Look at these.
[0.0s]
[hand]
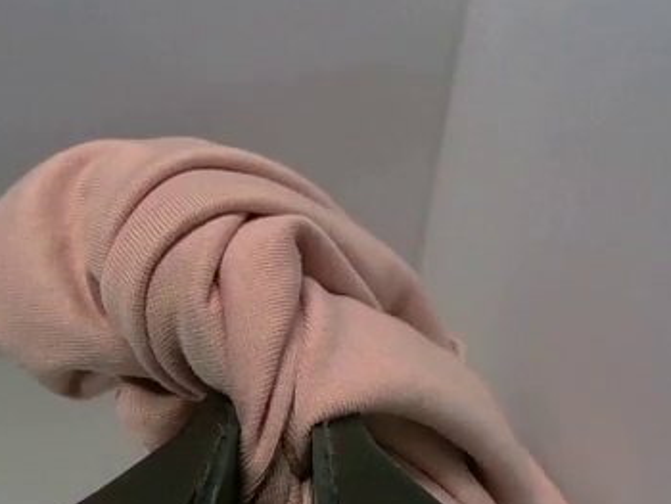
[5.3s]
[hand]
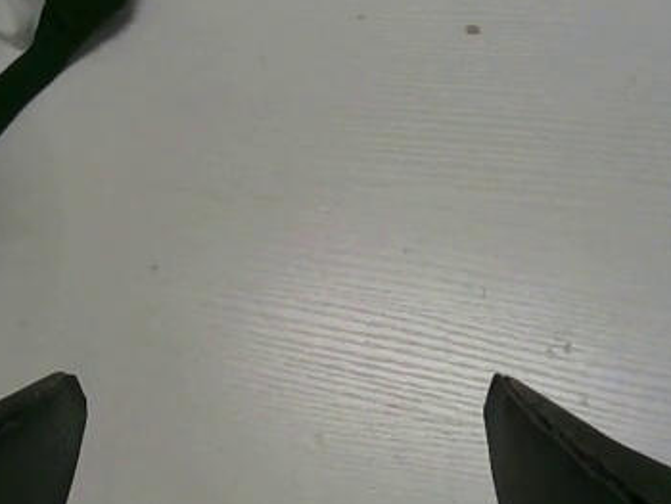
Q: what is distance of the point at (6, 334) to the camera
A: 35.4 centimeters, roughly.
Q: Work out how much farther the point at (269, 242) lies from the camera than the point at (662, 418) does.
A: 5.7 centimeters behind.
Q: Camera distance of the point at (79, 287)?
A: It's about 35.5 centimeters away.
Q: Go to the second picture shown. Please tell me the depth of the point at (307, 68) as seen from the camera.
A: Its depth is about 37.4 centimeters.
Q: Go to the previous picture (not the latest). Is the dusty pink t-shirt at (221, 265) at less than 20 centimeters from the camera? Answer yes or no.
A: Yes
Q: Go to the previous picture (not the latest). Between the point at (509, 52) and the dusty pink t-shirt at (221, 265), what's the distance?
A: That's roughly 25.1 centimeters.
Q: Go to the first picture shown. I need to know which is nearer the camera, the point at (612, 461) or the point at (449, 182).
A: The point at (612, 461) is closer.
